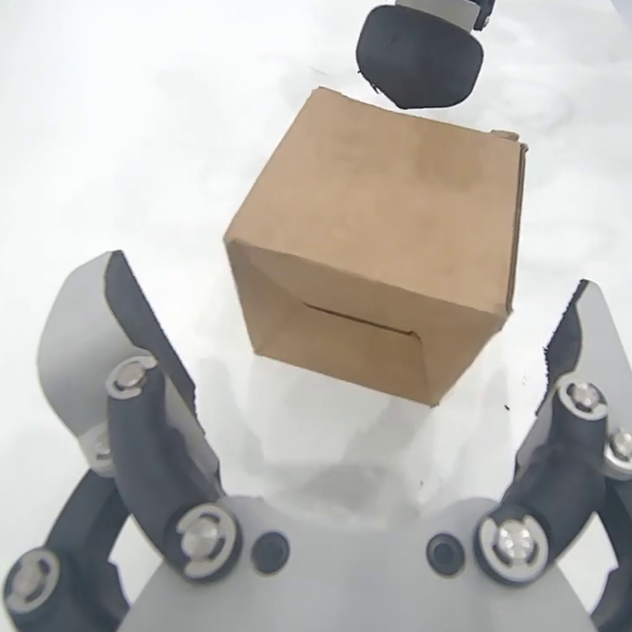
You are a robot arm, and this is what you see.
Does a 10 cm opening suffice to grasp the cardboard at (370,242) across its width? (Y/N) Y.
